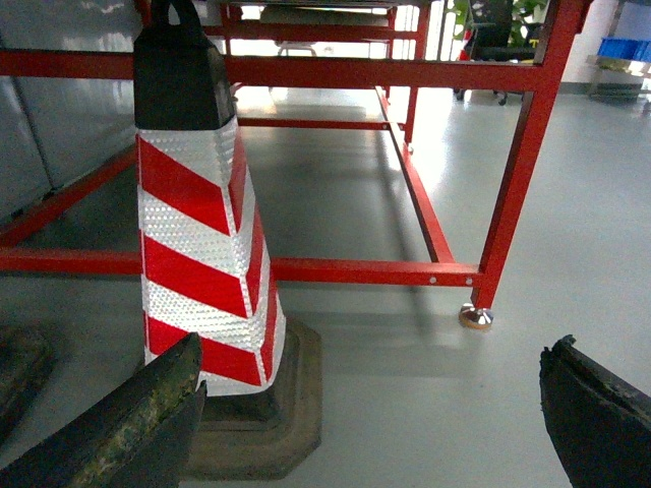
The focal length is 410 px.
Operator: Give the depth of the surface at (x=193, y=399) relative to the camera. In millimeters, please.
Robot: Close to 88 millimeters.
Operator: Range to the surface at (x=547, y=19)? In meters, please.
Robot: About 0.621 meters from the camera.
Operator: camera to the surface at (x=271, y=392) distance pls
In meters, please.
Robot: About 0.654 meters.
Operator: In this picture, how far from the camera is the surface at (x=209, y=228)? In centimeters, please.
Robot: The depth is 52.0 centimeters.
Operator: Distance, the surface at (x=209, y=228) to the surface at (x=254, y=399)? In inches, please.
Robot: My estimate is 11.5 inches.
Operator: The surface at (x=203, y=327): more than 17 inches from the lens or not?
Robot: Yes.
